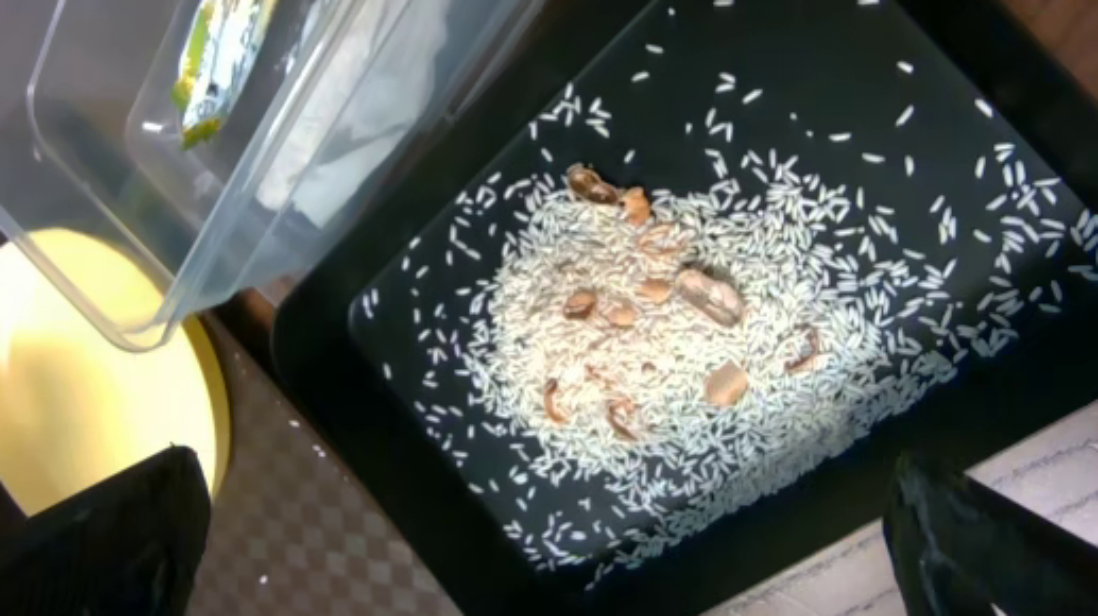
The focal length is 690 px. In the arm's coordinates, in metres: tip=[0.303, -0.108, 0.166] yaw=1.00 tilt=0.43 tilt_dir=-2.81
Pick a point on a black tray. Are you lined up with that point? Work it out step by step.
Black tray: pixel (1088, 349)
Where the gripper would land: (699, 282)
Gap right in the image ≈ 0.118 m
Gap up in the image ≈ -0.010 m
Image right, in the arm's axes = (cos(yaw), sin(yaw)) = (cos(1.00), sin(1.00)) = (0.540, 0.841)
Image up, in the arm's axes = (-sin(yaw), cos(yaw)) = (-0.841, 0.540)
Move = gap right × image right + gap up × image up = 0.118 × (0.540, 0.841) + (-0.010) × (-0.841, 0.540) = (0.072, 0.094) m
Goal = tip + move = (0.303, -0.108) + (0.072, 0.094) = (0.375, -0.014) m
Distance to move = √(0.072² + 0.094²) = 0.118 m
Lined up (within 0.02 m)? 0.118 ≥ 0.02, so no
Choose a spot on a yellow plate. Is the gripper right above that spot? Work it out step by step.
Yellow plate: pixel (83, 406)
Where the gripper would land: (699, 282)
Gap right in the image ≈ -0.329 m
Gap up in the image ≈ -0.096 m
Image right, in the arm's axes = (cos(yaw), sin(yaw)) = (cos(1.00), sin(1.00)) = (0.540, 0.841)
Image up, in the arm's axes = (-sin(yaw), cos(yaw)) = (-0.841, 0.540)
Move = gap right × image right + gap up × image up = -0.329 × (0.540, 0.841) + (-0.096) × (-0.841, 0.540) = (-0.097, -0.329) m
Goal = tip + move = (0.303, -0.108) + (-0.097, -0.329) = (0.206, -0.437) m
Distance to move = √((-0.097)² + (-0.329)²) = 0.343 m
Lined up (within 0.02 m)? 0.343 ≥ 0.02, so no
